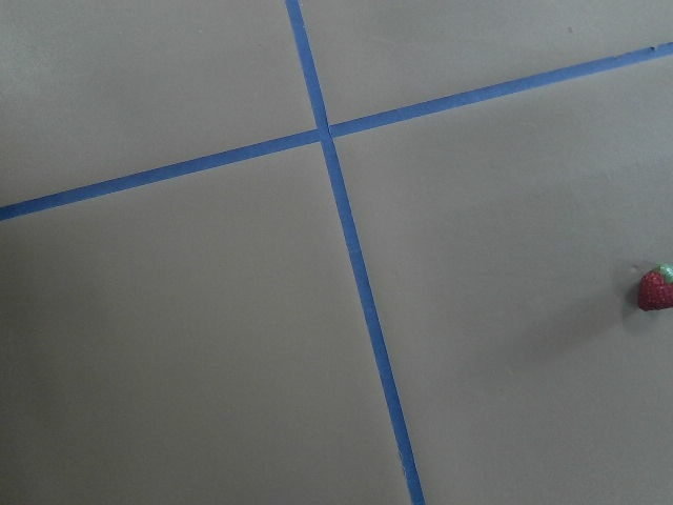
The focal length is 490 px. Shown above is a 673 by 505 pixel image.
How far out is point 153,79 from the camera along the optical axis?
37.5cm

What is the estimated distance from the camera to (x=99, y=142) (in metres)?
0.373

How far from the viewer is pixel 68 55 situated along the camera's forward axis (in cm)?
37.5

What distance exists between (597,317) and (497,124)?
0.546ft

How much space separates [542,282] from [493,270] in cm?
3.8

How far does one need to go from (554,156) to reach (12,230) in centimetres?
41.8

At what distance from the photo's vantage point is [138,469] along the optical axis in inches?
14.41

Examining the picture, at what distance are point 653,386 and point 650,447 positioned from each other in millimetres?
47

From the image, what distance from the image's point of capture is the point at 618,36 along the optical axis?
1.250 feet

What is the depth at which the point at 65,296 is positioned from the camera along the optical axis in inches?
14.52

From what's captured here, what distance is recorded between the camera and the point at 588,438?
1.219 feet

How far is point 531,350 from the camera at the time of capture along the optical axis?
0.373 m

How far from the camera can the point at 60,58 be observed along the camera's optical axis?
1.228 feet

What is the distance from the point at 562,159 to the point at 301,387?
0.266 m

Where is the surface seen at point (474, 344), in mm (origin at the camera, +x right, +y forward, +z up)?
(105, 372, -68)

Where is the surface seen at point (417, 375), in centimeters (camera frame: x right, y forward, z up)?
(6.1, 37.1, -9.1)

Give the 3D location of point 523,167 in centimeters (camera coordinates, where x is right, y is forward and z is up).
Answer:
(14.3, 37.7, 6.7)

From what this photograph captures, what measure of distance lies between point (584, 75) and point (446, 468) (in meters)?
0.321
